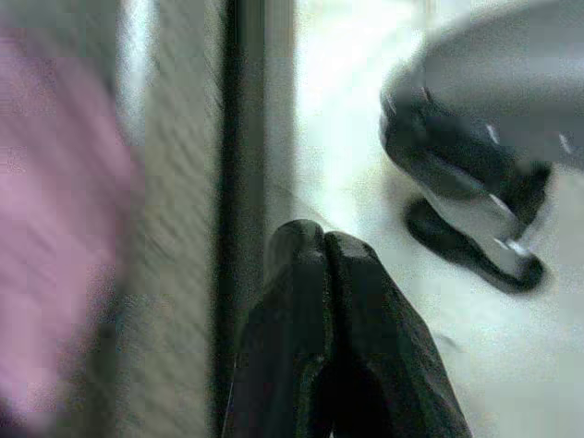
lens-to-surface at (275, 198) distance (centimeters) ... 57.4
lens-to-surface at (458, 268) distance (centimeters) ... 53.1
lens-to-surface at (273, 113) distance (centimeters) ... 58.8
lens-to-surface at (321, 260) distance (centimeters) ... 7.3
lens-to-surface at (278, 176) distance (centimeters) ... 57.8
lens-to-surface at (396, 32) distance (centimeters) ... 58.1
